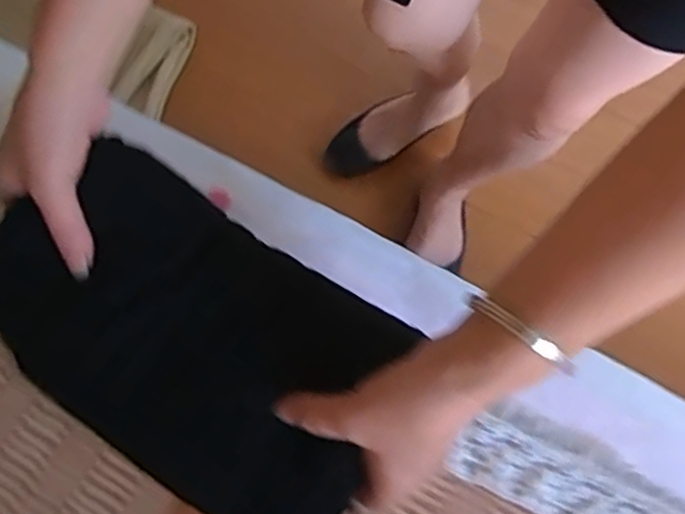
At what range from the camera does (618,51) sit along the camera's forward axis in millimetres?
569

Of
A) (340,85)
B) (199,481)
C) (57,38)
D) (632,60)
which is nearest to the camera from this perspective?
(57,38)

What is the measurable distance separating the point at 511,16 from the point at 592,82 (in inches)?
7.20

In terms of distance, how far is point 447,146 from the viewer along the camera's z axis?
1.058 metres

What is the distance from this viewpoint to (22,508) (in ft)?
1.320

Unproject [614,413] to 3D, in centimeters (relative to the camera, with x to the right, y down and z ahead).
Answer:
(17.7, 10.2, 47.1)

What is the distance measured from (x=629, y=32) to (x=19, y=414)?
20.39 inches

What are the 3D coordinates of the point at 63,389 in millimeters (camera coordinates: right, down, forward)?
(-167, 79, 415)

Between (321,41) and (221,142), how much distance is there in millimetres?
179

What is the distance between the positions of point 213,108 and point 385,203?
29.6 centimetres

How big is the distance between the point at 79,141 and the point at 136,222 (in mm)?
59

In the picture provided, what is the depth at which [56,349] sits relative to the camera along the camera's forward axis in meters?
0.413

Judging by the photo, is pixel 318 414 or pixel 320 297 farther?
pixel 320 297

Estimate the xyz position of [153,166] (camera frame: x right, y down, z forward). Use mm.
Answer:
(-119, -57, 438)

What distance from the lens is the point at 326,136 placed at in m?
1.021

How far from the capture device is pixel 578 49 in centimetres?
58.4

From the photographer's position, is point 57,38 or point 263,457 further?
point 263,457

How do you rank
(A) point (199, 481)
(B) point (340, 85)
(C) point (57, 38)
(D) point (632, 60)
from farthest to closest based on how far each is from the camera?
(B) point (340, 85) → (D) point (632, 60) → (A) point (199, 481) → (C) point (57, 38)

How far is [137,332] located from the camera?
0.412 metres

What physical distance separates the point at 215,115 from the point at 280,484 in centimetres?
55.8

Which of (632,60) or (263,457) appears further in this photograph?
(632,60)

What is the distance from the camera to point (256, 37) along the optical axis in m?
0.831

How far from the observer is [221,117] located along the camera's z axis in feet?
2.820
